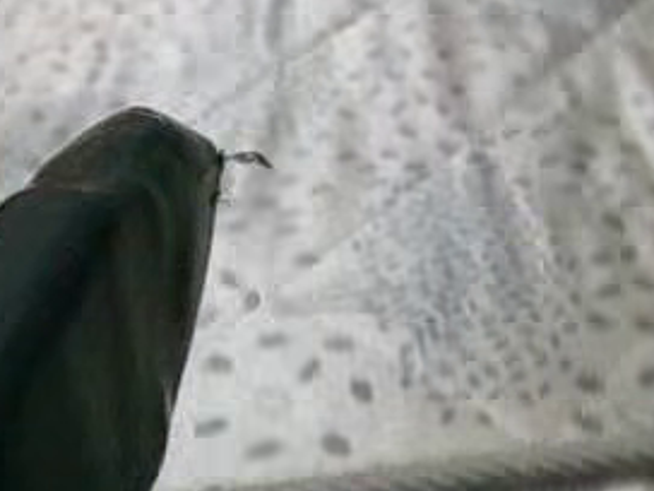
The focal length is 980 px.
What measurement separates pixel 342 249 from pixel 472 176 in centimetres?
5.6

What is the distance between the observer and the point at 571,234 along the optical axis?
1.029ft

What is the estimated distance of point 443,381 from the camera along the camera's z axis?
274 millimetres

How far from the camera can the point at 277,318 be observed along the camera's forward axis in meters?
0.298

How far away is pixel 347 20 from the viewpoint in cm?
43.7

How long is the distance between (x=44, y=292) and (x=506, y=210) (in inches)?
10.52

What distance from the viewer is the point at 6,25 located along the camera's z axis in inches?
18.03

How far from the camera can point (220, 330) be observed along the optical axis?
0.297 metres

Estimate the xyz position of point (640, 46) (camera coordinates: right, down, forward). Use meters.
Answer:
(0.133, -0.084, 0.397)

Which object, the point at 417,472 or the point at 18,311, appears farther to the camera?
the point at 417,472

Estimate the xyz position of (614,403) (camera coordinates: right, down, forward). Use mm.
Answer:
(77, 42, 262)

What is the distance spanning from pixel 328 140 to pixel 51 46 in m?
0.148

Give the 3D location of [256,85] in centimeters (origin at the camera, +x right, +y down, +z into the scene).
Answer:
(-2.8, -6.5, 40.0)

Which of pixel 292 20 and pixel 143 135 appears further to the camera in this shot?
pixel 292 20

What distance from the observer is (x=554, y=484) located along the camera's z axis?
0.248m

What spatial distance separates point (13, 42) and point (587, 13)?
255mm

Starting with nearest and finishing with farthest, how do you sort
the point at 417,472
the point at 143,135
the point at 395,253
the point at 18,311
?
the point at 18,311
the point at 143,135
the point at 417,472
the point at 395,253

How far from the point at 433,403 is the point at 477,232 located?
0.070m

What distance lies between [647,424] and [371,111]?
17.1 centimetres

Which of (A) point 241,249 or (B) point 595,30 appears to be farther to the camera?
(B) point 595,30

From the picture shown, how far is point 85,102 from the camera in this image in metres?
0.401

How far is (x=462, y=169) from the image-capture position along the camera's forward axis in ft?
1.131

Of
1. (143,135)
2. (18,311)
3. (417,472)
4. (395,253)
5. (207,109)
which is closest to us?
(18,311)
